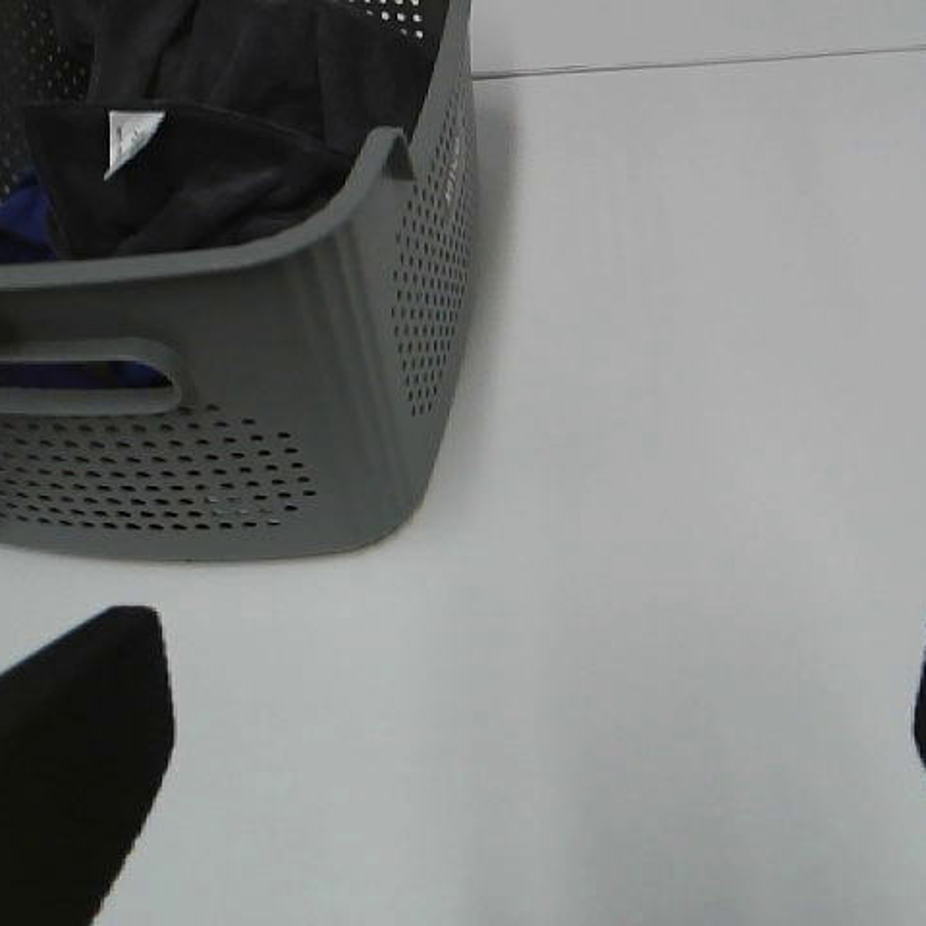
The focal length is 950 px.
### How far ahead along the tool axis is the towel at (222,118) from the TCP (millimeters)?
Around 374 millimeters

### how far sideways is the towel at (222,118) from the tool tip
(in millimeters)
Left by 147 millimeters

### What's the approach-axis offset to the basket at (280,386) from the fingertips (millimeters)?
Around 229 millimeters

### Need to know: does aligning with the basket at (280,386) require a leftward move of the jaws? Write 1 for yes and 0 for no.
1

